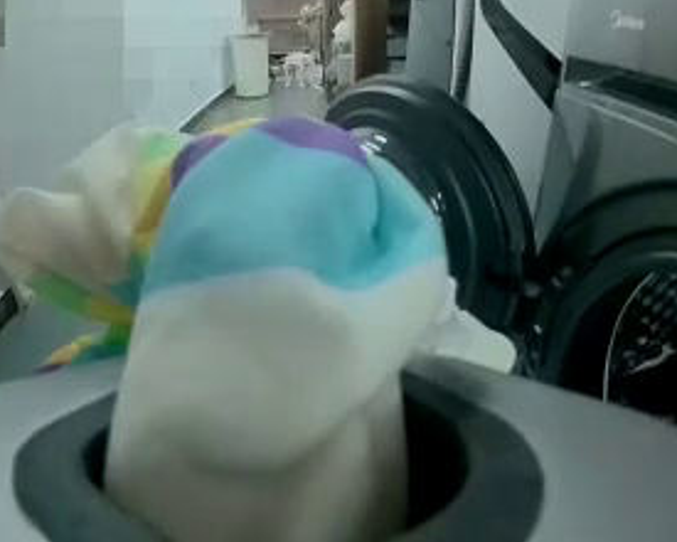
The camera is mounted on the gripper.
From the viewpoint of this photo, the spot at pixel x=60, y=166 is 114.2 centimetres away.
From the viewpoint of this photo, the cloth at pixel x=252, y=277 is 6.7 centimetres away.
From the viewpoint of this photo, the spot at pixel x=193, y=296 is 6.7 centimetres away.
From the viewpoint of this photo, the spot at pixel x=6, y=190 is 88.2 centimetres away.
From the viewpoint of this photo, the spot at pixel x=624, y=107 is 26.9 centimetres away.
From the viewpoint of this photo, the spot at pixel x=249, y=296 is 6.7 centimetres away.
